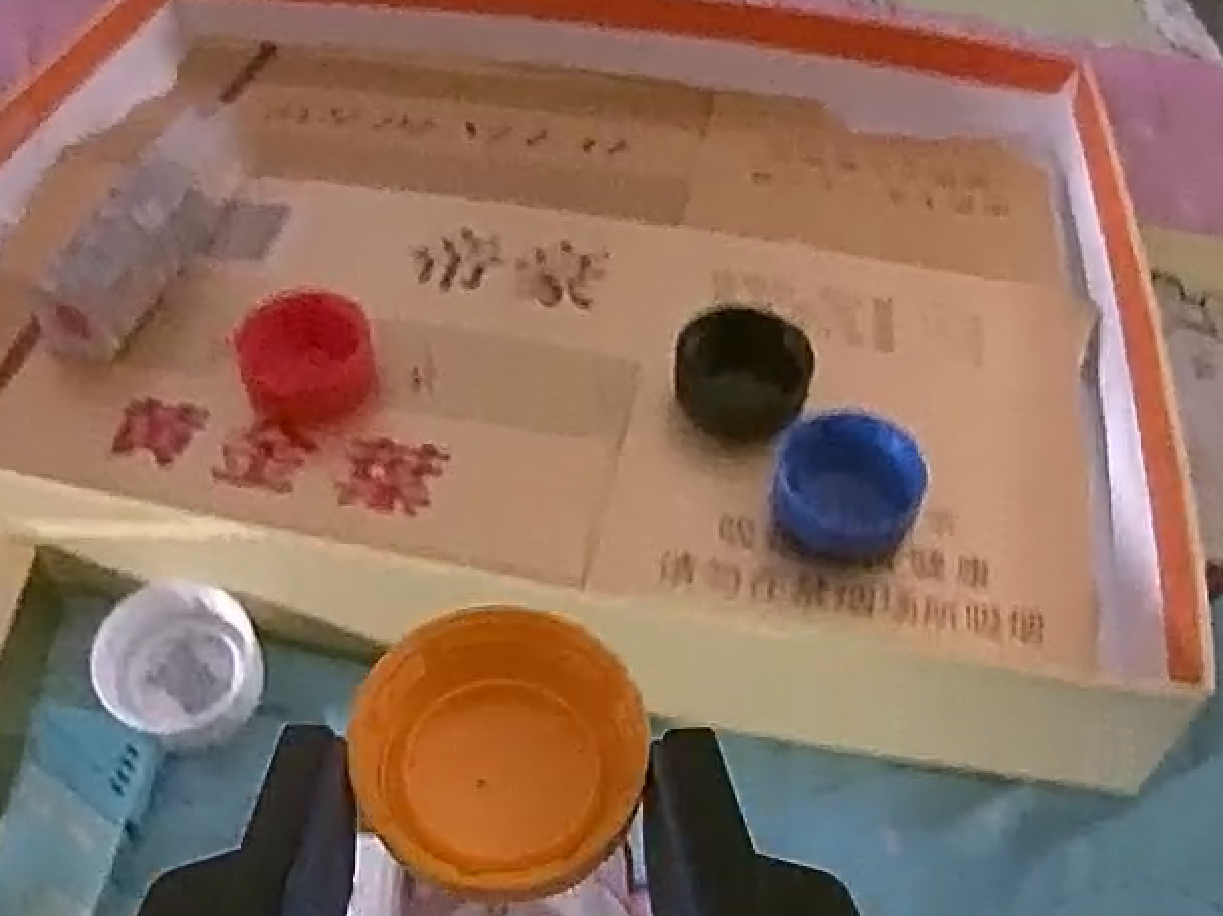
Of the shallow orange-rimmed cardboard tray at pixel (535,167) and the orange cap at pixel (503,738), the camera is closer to the orange cap.
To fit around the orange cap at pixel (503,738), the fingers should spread 1.1 in.
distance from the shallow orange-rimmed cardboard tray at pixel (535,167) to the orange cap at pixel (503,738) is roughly 9.4 in
